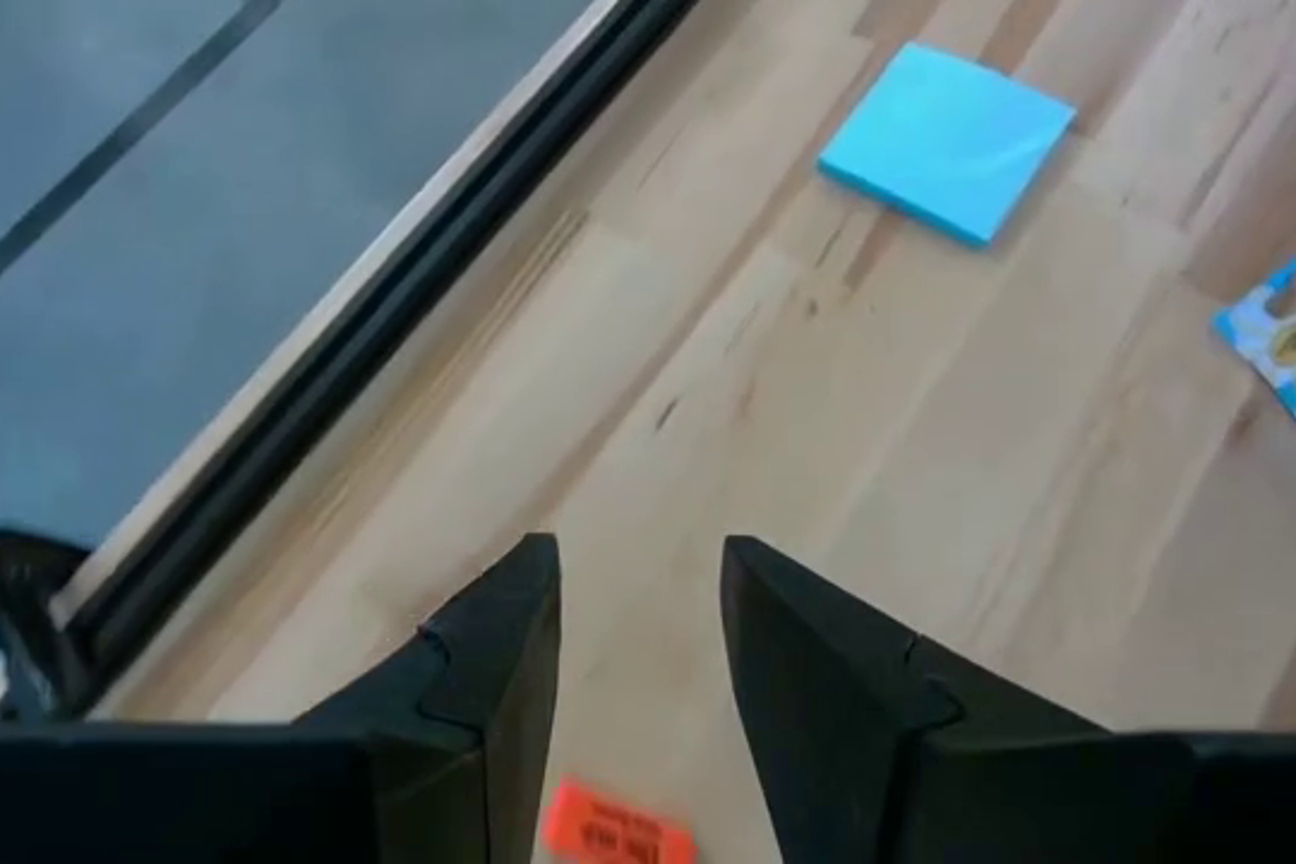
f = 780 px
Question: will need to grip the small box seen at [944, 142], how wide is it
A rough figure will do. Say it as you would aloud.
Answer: eight centimetres

